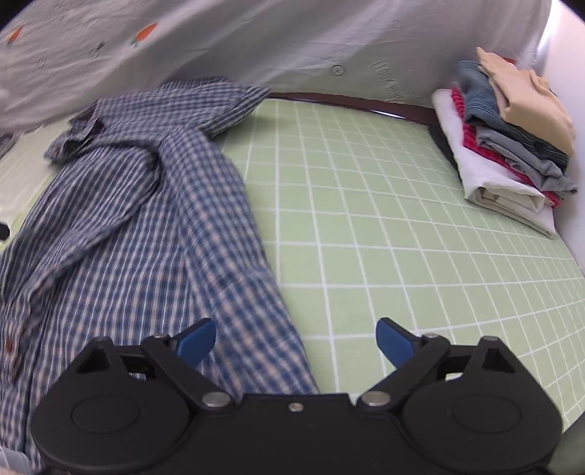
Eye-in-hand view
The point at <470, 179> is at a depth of 13 in.
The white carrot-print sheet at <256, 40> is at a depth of 16 in.
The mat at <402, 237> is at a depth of 11 in.
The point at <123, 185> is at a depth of 10 in.
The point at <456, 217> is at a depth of 13 in.
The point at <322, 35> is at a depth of 16 in.
